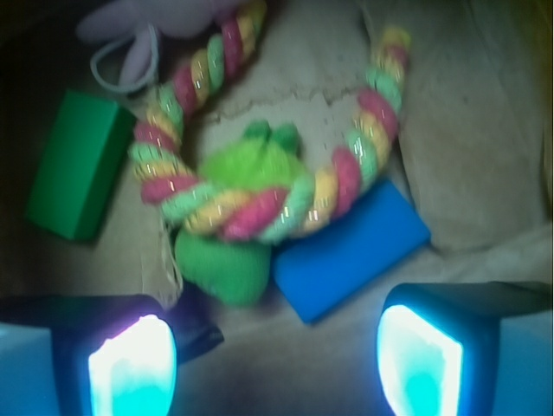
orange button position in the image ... Not in the image
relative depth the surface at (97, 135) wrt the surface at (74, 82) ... -2 centimetres
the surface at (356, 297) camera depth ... 12 centimetres
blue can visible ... No
